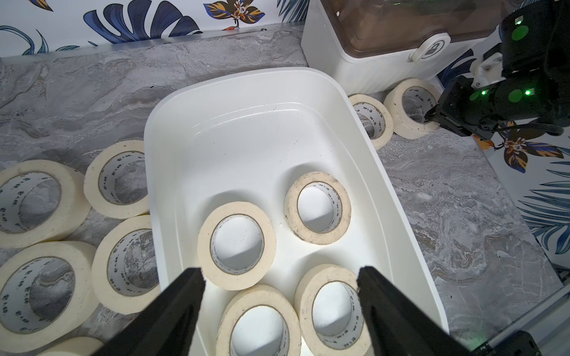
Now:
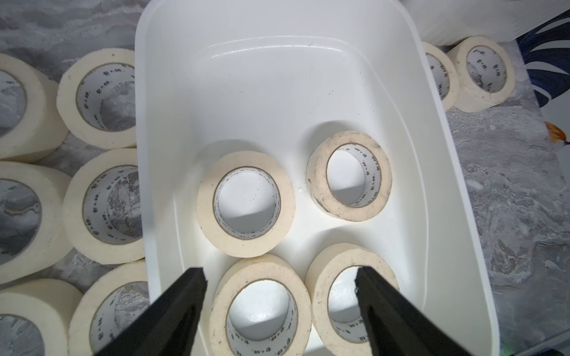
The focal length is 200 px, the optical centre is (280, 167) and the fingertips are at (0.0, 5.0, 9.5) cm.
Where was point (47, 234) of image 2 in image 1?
[80, 297]
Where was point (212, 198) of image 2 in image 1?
[209, 245]
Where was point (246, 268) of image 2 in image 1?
[242, 298]
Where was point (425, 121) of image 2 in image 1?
[365, 157]
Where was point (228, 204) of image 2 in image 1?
[223, 247]
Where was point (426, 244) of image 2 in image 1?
[387, 253]
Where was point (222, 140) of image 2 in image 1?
[213, 195]
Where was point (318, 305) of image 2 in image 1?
[304, 320]
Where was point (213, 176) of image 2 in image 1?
[208, 226]
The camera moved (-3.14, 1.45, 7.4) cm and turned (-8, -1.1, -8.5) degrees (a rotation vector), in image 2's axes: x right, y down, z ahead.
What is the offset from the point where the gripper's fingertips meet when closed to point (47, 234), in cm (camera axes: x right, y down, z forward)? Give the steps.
Match in image 1: (80, 297)
Lens distortion: small
Without the rotation = (80, 297) rotated by (8, 1.1, 8.5) degrees = (87, 231)
Disparity in x = 87 - 47 = 40 px
Pixels from centre = 87 - 280 = -193 px
Depth = (focal length * move right - pixels from centre * move ahead) / disparity = (200 * (-3.14) - (-193) * 7.4) / 40 = (-628 - (-1428.2)) / 40 = 800.2 / 40 = 20.0 cm
Right of the camera: about -23.4 cm
Down from the camera: about 6.4 cm
Offset = (right, down, depth) - fingertips = (-23.4, 6.4, 20.0) - (0.0, 5.0, 9.5) = (-23.4, 1.4, 10.5) cm
Is that point where the fingertips would close? no
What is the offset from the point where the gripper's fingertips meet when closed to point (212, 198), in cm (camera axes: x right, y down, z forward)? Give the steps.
Match in image 1: (209, 245)
Lens distortion: small
Without the rotation = (209, 245) rotated by (8, 1.1, 8.5) degrees = (208, 204)
Disparity in y = 204 - 198 = 6 px, too small to triangulate
Depth by eye: about 23.1 cm
Right of the camera: about -7.9 cm
Down from the camera: about 3.4 cm
Offset = (right, down, depth) - fingertips = (-7.9, 3.4, 23.1) - (0.0, 5.0, 9.5) = (-7.9, -1.6, 13.6) cm
Is that point where the fingertips would close? no
